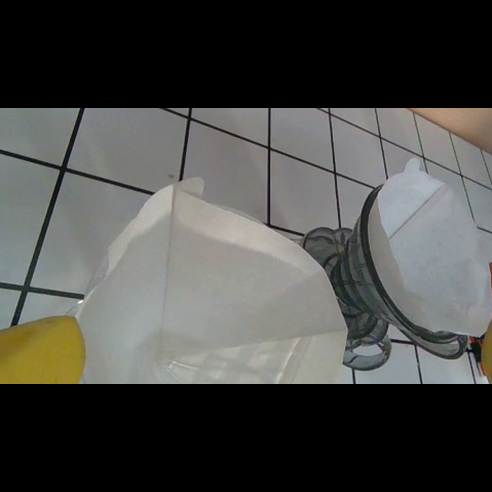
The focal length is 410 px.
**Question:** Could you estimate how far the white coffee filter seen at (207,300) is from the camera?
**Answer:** Around 19.4 cm.

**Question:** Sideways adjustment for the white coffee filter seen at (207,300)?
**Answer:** Left: 3.5 cm.

